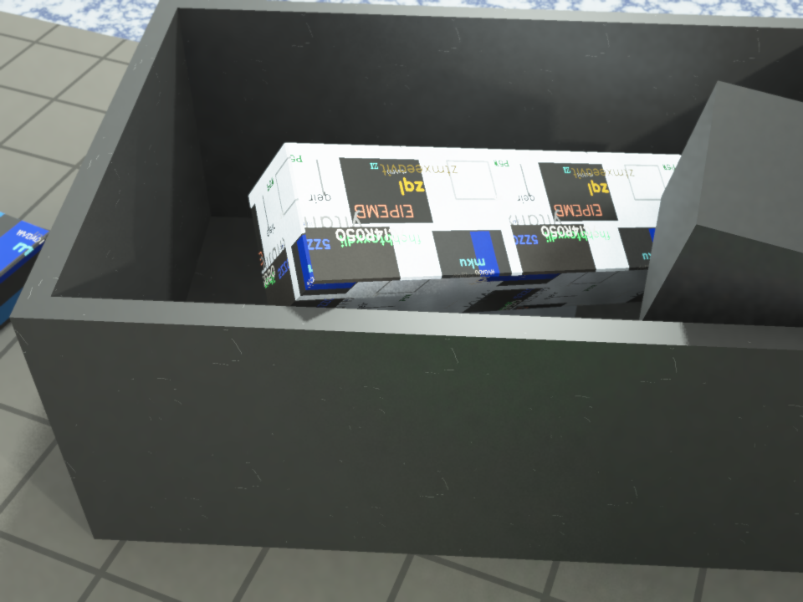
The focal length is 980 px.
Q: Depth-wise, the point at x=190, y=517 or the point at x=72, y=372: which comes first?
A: Closer: the point at x=72, y=372
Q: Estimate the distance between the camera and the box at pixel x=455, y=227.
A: Somewhere near 32 centimetres.
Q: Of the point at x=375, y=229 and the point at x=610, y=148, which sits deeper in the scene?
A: It would be the point at x=610, y=148.
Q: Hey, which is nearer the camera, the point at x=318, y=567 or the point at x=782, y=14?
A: the point at x=318, y=567
